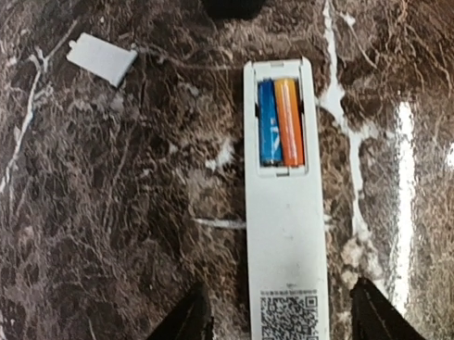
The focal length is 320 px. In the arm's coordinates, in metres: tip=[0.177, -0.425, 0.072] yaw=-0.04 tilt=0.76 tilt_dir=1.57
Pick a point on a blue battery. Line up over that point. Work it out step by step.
Blue battery: at (271, 153)
Going straight down, the gripper lands at: (285, 279)
Gap right in the picture ≈ -0.005 m
Gap up in the picture ≈ 0.059 m
Picture right, in the arm's axes = (cos(yaw), sin(yaw)) = (cos(-0.04), sin(-0.04)) = (0.999, -0.040)
Picture up, in the arm's axes = (-sin(yaw), cos(yaw)) = (0.040, 0.999)
Move = gap right × picture right + gap up × picture up = -0.005 × (0.999, -0.040) + 0.059 × (0.040, 0.999) = (-0.003, 0.059) m
Goal = tip + move = (0.177, -0.425) + (-0.003, 0.059) = (0.174, -0.366) m
Length of the move = √((-0.003)² + 0.059²) = 0.059 m
Lined up to begin with (within 0.02 m)? 0.059 ≥ 0.02, so no
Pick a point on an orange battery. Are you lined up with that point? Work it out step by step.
Orange battery: at (285, 88)
Going straight down, the gripper lands at: (285, 279)
Gap right in the picture ≈ 0.002 m
Gap up in the picture ≈ 0.090 m
Picture right, in the arm's axes = (cos(yaw), sin(yaw)) = (cos(-0.04), sin(-0.04)) = (0.999, -0.040)
Picture up, in the arm's axes = (-sin(yaw), cos(yaw)) = (0.040, 0.999)
Move = gap right × picture right + gap up × picture up = 0.002 × (0.999, -0.040) + 0.090 × (0.040, 0.999) = (0.006, 0.090) m
Goal = tip + move = (0.177, -0.425) + (0.006, 0.090) = (0.183, -0.335) m
Length of the move = √(0.006² + 0.090²) = 0.090 m
Lined up (within 0.02 m)? 0.090 ≥ 0.02, so no
